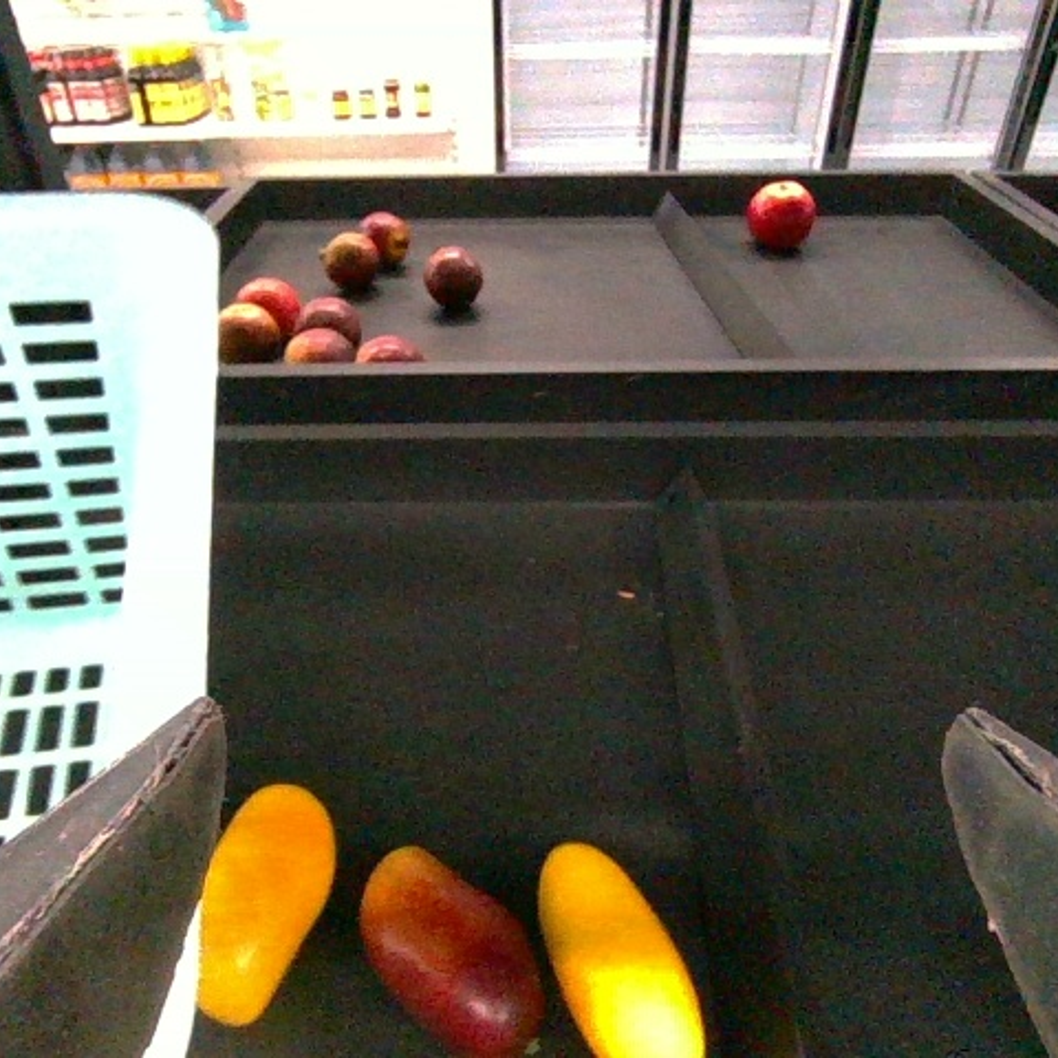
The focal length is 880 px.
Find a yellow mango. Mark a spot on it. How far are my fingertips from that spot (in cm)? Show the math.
Where the fingertips would meet: at (581, 736), depth ~ 10.0 cm
Yellow mango: at (620, 959), depth ~ 42.0 cm
Ahead = object depth - fingertip depth = 42.0 - 10.0 = 32.0 cm
Right of the fingertips ~ 4.4 cm
Down from the fingertips ~ 18.0 cm
Distance = sqrt(ahead**2 + right**2 + down**2) = sqrt(32.0**2 + 4.4**2 + 18.0**2) = 37.0 cm
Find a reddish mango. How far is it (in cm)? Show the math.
Pixel: (450, 955)
Edges: (402, 1006), (502, 907)
Apparent size = sqrt((502 - 402)**2 + (1006 - 907)**2) = 141 px
Actual size ~ 6.7 cm
Depth = focal length * actual size / apparent size = 880 * 6.7 / 141 = 41.8 cm
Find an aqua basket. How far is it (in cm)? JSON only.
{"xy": [7, 252], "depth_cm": 28.1}
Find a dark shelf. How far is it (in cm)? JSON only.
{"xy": [470, 640], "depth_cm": 67.0}
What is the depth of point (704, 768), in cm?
56.1
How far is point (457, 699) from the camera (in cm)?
62.2
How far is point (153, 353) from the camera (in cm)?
30.1
